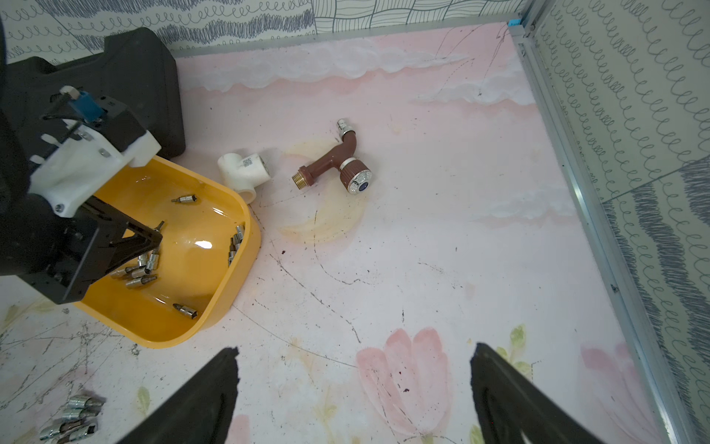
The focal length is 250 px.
Question: What distance separates the white pipe fitting near (242, 172) from the camera?
Answer: Approx. 12.7 in.

Question: Work out which of the surface at (448, 338) and the surface at (341, 24) is closer to the camera.
Answer: The surface at (448, 338).

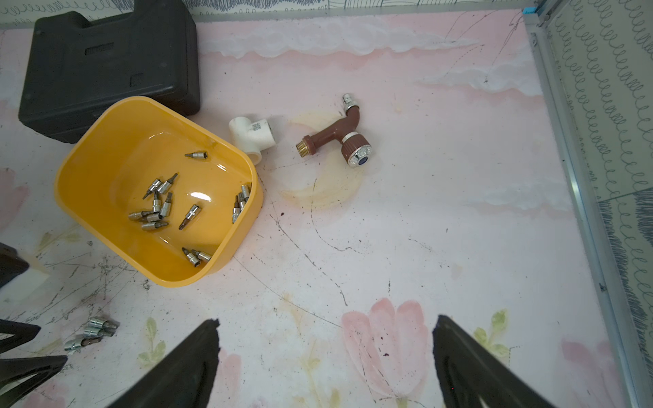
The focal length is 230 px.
Question: What distance separates the black tool case near (106, 63) from the camera?
Answer: Approx. 12.9 in.

Question: Work out which of the surface at (269, 16) and the brown tap near (339, 136) is closer to the camera.
Answer: The brown tap near (339, 136).

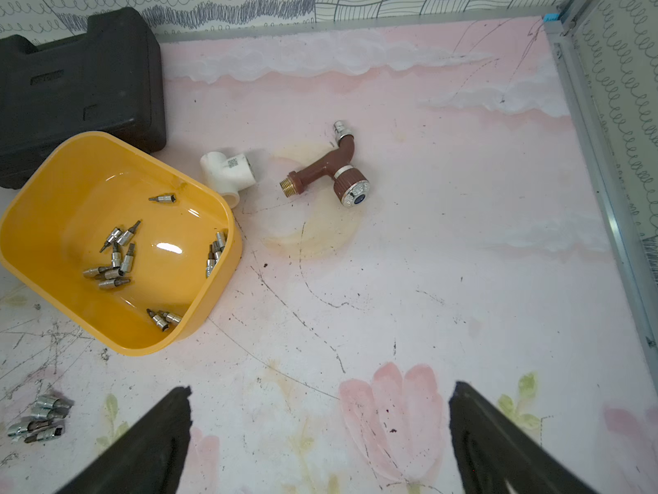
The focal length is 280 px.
Question: What distance separates the brown tap near (332, 171) from the camera?
Answer: Approx. 13.1 in.

Question: Work out which of the surface at (297, 41) and the white pipe tee near (229, 173) is closer to the camera.
Answer: The white pipe tee near (229, 173).

